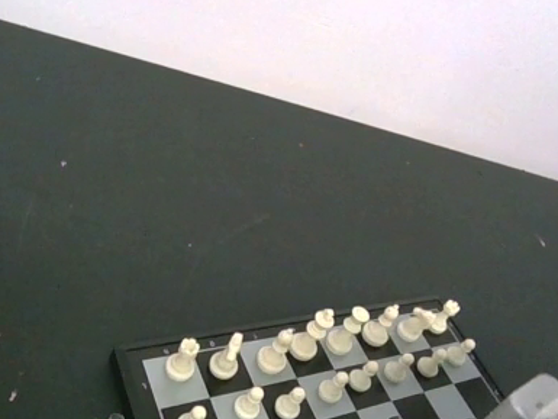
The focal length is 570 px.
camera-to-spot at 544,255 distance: 0.633 m
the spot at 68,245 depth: 0.393 m
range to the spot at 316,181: 0.567 m
